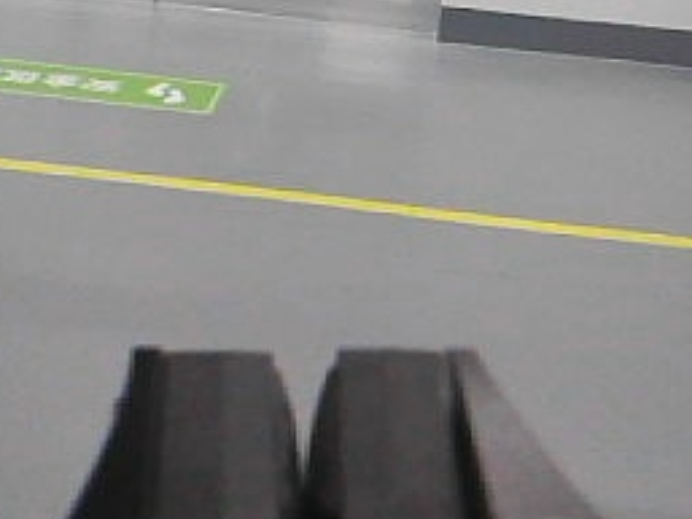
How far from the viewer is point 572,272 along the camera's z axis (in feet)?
8.34

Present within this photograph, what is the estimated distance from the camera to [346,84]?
353.2 centimetres

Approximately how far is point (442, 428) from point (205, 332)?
207.6 centimetres

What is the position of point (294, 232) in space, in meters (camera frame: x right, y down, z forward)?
(-0.098, -0.052, 2.590)

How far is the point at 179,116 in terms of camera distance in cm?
315.6

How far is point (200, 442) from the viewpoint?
103 mm

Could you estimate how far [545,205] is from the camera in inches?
112.08

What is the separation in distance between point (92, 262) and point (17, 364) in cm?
37.8

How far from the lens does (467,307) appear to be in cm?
235.6

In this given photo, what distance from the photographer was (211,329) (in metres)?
2.19

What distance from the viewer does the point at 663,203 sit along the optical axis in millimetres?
2930

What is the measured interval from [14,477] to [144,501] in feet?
5.73

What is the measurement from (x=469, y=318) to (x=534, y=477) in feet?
7.32

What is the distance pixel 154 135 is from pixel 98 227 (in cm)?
54.4

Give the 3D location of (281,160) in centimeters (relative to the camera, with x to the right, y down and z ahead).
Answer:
(-14.2, -22.1, 295.3)

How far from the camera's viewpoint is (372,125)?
3246 millimetres

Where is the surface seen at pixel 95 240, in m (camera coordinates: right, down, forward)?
(-0.465, -0.035, 2.476)
